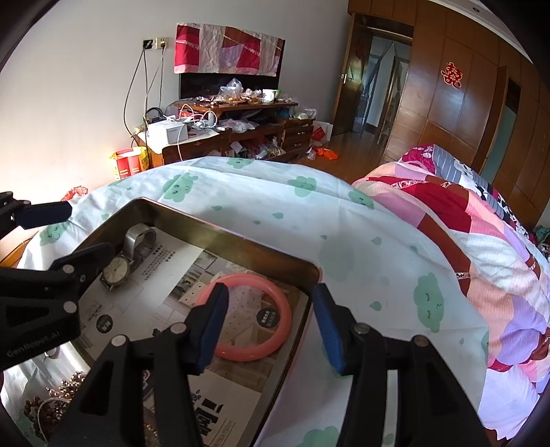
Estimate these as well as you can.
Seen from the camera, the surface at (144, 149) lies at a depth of 101.7 cm.
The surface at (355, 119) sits 324.8 cm from the camera.
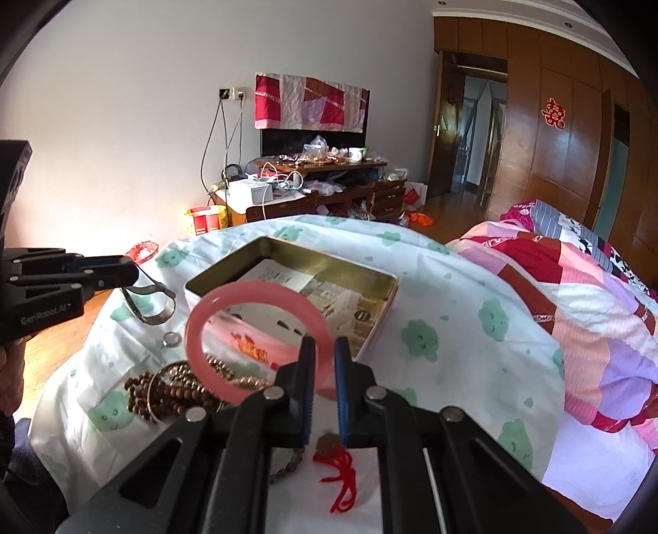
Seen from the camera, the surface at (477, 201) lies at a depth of 342.7 cm.
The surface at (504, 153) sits 200.7 cm from the camera.
